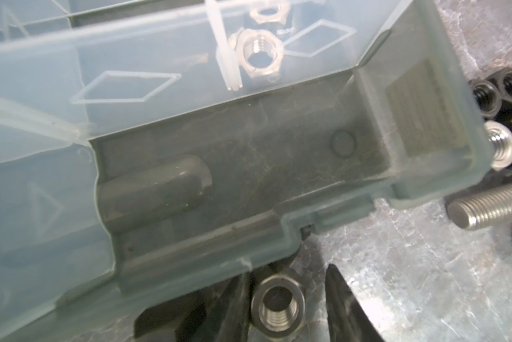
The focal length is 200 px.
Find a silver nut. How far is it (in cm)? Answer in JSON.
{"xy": [256, 42], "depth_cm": 7.2}
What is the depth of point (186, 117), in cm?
10.5
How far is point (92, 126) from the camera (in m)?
0.09
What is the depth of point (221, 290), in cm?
9.6
